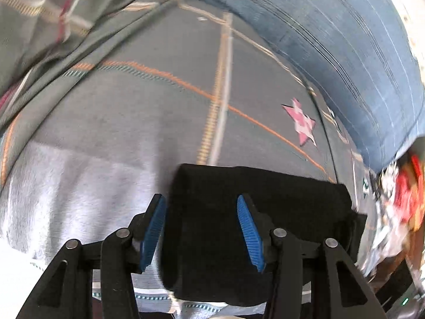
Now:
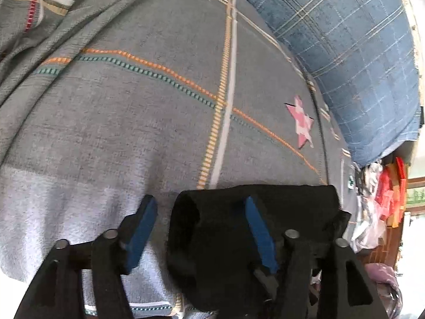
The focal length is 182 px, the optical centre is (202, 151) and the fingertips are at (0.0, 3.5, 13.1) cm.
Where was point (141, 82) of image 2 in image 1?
[148, 84]
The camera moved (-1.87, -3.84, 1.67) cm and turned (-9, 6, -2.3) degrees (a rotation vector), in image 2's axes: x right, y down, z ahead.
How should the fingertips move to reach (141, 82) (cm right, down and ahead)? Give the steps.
In image 1: (148, 84)
Lens distortion: large, but it mostly cancels out here
With the camera's turn undone = (148, 84) rotated by (9, -6, 2.3) degrees = (125, 43)
Disparity in y = 43 - 82 = -39 px
Pixels from centre = 43 - 151 = -108 px
Depth = (focal length * move down - pixels from centre * move ahead) / disparity = (182 * (-3.84) - (-108) * 1.67) / (-39) = (-698.88 - (-180.36)) / (-39) = -518.52 / (-39) = 13.3 cm
Right of the camera ~ -4.9 cm
Down from the camera ~ -5.6 cm
From the fingertips = (right, down, depth) - fingertips = (-4.9, -5.6, 13.3) - (0.0, 3.5, 13.1) = (-4.9, -9.1, 0.2) cm
Would closing now pinch that exact spot? no
